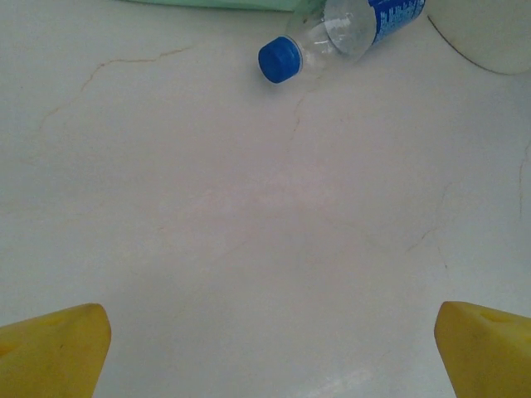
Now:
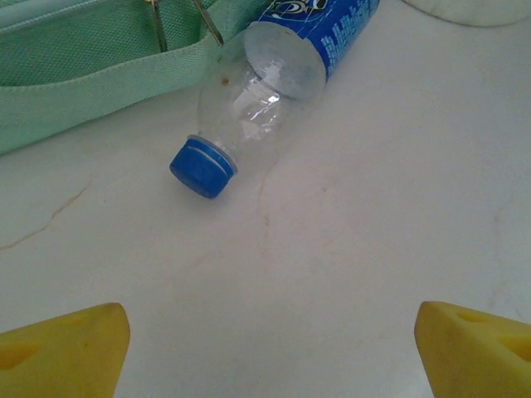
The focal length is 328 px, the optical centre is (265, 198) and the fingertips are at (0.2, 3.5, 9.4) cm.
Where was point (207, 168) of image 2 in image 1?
[287, 57]
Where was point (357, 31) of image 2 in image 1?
[401, 22]
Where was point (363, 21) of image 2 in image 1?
[407, 19]
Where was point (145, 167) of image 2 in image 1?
[232, 51]
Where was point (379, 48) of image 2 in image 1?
[409, 48]
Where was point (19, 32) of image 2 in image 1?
out of view
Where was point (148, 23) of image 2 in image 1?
out of view
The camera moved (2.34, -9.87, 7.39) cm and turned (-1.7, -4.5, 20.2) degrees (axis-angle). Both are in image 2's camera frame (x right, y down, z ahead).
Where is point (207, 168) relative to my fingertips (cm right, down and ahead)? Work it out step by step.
In image 1: (287, 57)
Lens distortion: small
Corrected for the turn = (287, 57) rotated by (1.7, 4.5, -20.2) degrees = (260, 42)
Parallax in y = 42 − 168 = -126 px
Pixels from centre = 42 − 198 = -156 px
Depth = (focal length × move down − pixels from centre × move ahead) / parallax = (328 × (-9.87) − (-156) × 7.39) / (-126) = (-3237.36 − (-1152.84)) / (-126) = -2084.52 / (-126) = 16.5 cm
Right of the camera = (x − centre x) × depth / focal length = (207 − 265) × 16.5 / 328 = -2.9 cm
Down from the camera = (y − centre y) × depth / focal length = (168 − 198) × 16.5 / 328 = -1.5 cm
From the fingertips = (right, down, depth) − fingertips = (-2.9, -1.5, 16.5) − (0.2, 3.5, 9.4) = (-3.1, -5.0, 7.1) cm
Between the fingers? no
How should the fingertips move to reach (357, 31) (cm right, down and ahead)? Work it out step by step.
In image 1: (401, 22)
Lens distortion: small
Corrected for the turn = (401, 22) rotated by (1.7, 4.5, -20.2) degrees = (359, -39)
Parallax in y = -39 − 31 = -70 px
Pixels from centre = -39 − 198 = -237 px
Depth = (focal length × move down − pixels from centre × move ahead) / parallax = (328 × (-9.87) − (-237) × 7.39) / (-70) = (-3237.36 − (-1751.43)) / (-70) = -1485.93 / (-70) = 21.2 cm
Right of the camera ≈ 6.0 cm
Down from the camera ≈ -10.9 cm
From the fingertips = (right, down, depth) − fingertips = (6.0, -10.9, 21.2) − (0.2, 3.5, 9.4) = (5.8, -14.4, 11.8) cm
Between the fingers? no
